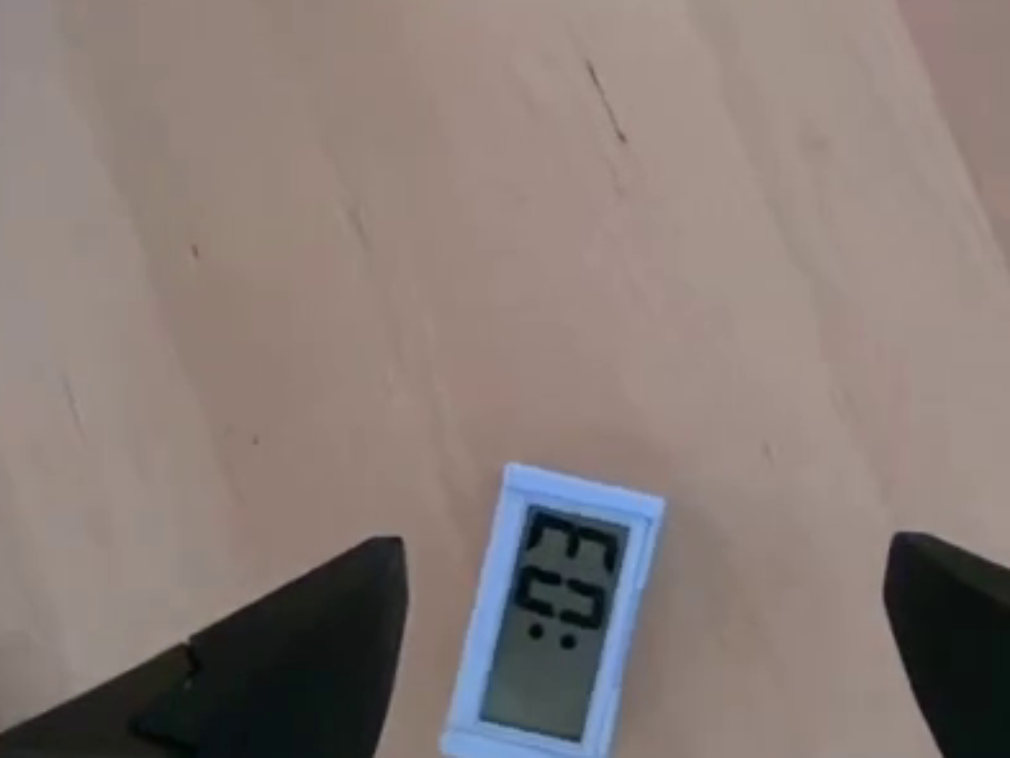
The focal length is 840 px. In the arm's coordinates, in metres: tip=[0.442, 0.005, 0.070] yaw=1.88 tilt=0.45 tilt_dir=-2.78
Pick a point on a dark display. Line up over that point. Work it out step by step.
Dark display: at (548, 623)
Going straight down, the gripper lands at: (635, 545)
Gap right in the picture ≈ -0.019 m
Gap up in the picture ≈ -0.017 m
Picture right, in the arm's axes = (cos(yaw), sin(yaw)) = (cos(1.88), sin(1.88)) = (-0.304, 0.953)
Picture up, in the arm's axes = (-sin(yaw), cos(yaw)) = (-0.953, -0.304)
Move = gap right × picture right + gap up × picture up = -0.019 × (-0.304, 0.953) + (-0.017) × (-0.953, -0.304) = (0.022, -0.013) m
Goal = tip + move = (0.442, 0.005) + (0.022, -0.013) = (0.464, -0.008) m
Distance to move = √(0.022² + (-0.013)²) = 0.026 m
Lined up already (within 0.02 m)? 0.026 ≥ 0.02, so no
